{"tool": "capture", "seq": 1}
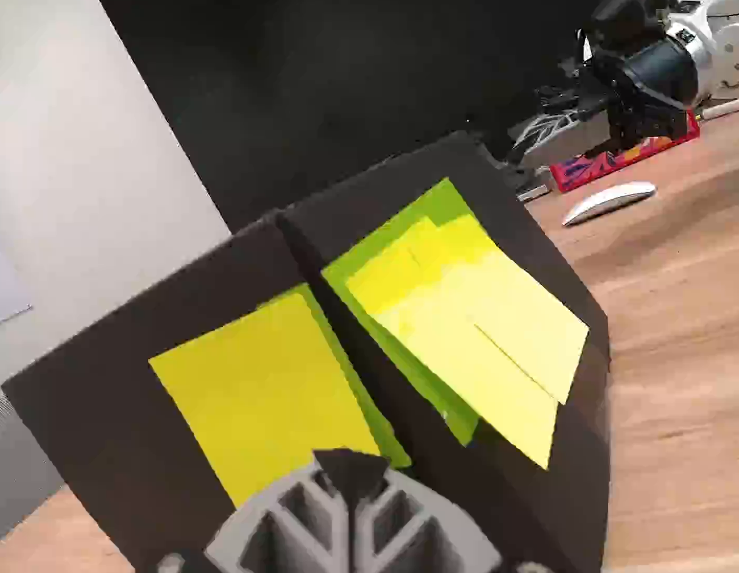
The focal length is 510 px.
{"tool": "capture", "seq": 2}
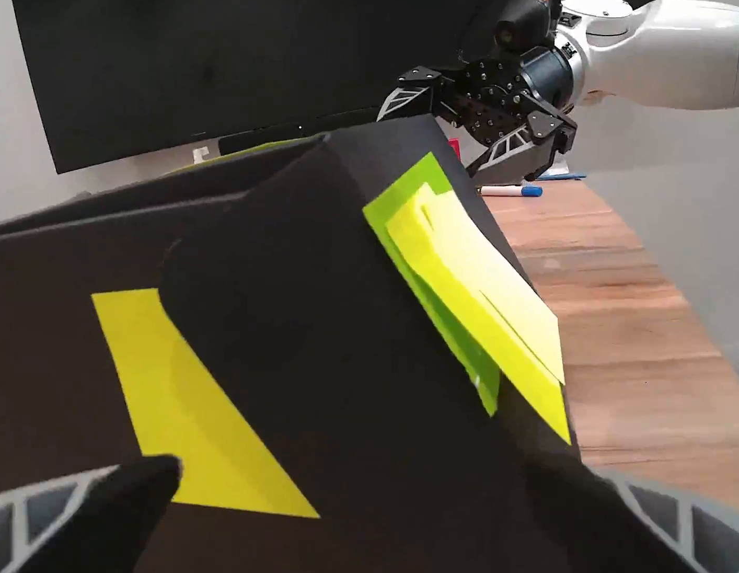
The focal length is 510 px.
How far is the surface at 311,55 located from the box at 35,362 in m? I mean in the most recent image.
Around 1.198 meters, point to point.
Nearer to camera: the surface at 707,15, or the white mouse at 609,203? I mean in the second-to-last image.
Should be the surface at 707,15.
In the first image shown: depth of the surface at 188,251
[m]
The camera is 1.836 meters from the surface at 188,251.
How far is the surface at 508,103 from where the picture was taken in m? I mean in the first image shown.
The depth is 1.161 meters.
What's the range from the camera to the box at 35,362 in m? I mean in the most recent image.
0.162 meters or so.
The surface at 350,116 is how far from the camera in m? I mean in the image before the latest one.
Estimated at 1.306 meters.
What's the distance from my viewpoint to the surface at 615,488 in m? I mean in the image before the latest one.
0.194 meters from the camera.
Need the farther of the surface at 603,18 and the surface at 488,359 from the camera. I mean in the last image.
Probably the surface at 603,18.
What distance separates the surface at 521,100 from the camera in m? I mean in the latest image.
It's 0.396 meters away.
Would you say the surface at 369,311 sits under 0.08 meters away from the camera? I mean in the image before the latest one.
No
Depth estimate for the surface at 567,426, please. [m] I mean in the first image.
Roughly 0.188 meters.
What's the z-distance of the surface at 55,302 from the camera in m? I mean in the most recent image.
0.151 meters.
